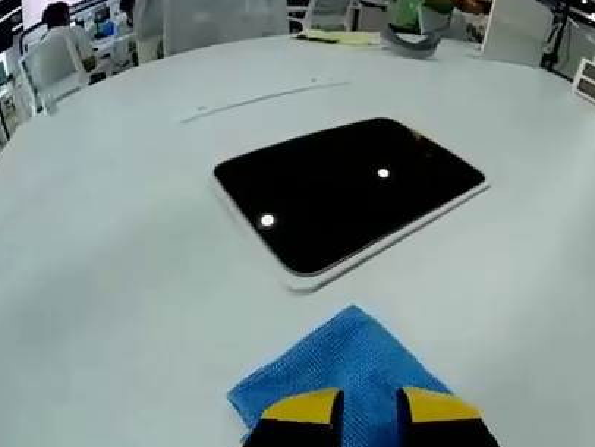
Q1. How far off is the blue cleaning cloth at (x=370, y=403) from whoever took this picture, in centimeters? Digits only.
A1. 12

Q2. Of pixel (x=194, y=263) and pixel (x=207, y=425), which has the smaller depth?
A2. pixel (x=207, y=425)

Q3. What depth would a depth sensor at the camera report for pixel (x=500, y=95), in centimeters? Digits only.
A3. 54

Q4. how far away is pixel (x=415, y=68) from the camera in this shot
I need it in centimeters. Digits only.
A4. 62

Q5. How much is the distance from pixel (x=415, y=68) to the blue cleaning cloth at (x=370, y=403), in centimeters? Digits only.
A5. 71

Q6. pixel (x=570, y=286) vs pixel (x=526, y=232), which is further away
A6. pixel (x=526, y=232)

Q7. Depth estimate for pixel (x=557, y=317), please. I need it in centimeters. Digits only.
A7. 16

